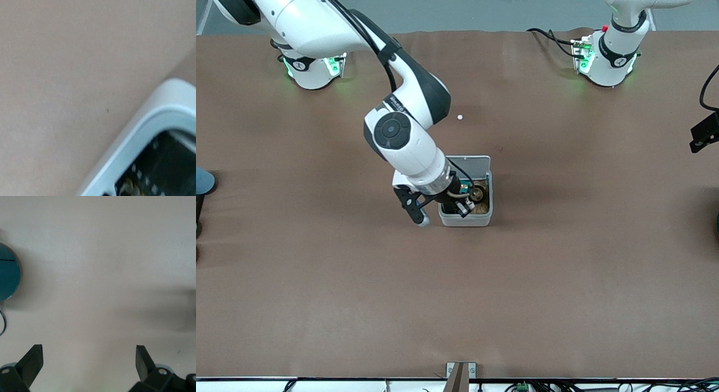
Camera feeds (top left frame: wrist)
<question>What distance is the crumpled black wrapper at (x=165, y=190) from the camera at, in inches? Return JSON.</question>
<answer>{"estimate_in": 7.6}</answer>
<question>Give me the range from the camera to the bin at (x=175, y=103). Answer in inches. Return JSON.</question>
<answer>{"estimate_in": 7.5}</answer>
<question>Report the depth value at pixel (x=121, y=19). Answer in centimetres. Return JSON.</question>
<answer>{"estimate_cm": 30.4}</answer>
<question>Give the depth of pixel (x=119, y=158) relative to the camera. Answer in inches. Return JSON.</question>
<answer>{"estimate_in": 7.9}</answer>
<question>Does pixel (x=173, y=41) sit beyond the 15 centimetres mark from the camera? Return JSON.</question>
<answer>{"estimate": true}</answer>
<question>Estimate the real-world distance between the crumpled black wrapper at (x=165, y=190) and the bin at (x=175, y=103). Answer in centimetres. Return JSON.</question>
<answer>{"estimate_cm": 4.7}</answer>
